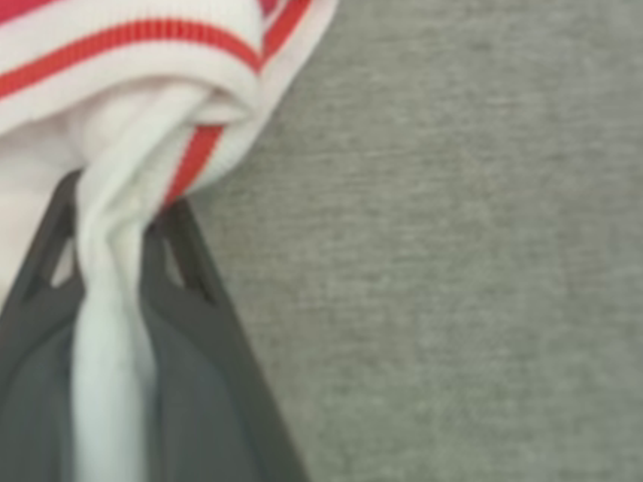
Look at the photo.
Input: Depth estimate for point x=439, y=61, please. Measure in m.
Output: 0.123 m or so.
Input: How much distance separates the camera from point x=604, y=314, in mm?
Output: That's 122 mm.
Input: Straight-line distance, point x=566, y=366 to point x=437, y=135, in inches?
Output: Somewhere around 1.5 in.
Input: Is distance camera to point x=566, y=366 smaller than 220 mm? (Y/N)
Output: Y
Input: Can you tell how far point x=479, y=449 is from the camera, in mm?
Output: Maybe 117 mm.
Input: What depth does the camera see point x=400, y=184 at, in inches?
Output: 4.7 in, roughly.
